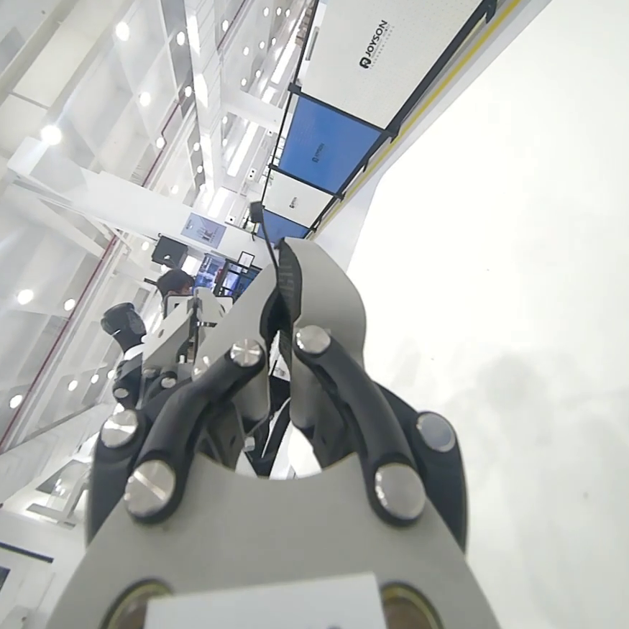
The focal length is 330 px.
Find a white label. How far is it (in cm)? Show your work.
Position in the image: (330, 620)
Edges: (146, 618), (384, 618)
Apparent span = 384 - 146 = 238 px
Actual span ~ 3.5 cm
Depth = focal length * actual span / apparent span = 330 * 3.5 / 238 = 4.9 cm
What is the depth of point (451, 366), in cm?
26.4
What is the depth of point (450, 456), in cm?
6.8
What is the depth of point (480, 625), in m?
0.05
